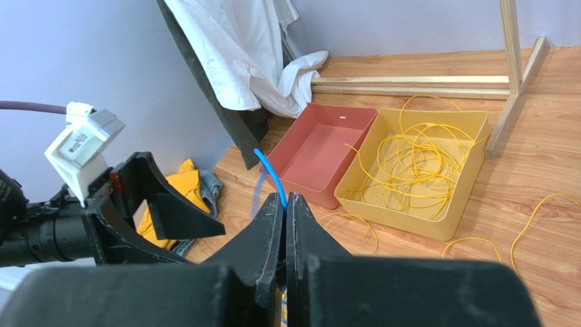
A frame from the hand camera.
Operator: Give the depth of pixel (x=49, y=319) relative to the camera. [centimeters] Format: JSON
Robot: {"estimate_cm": 3.1}
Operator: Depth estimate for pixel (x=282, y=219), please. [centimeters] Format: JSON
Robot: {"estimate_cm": 11.2}
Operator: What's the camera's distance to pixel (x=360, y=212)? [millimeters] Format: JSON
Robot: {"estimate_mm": 568}
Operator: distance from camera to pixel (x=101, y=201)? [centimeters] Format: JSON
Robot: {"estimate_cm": 26.2}
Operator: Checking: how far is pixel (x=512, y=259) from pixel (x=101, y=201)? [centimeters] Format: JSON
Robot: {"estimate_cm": 46.8}
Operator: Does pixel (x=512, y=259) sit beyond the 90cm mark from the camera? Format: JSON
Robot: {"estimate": false}
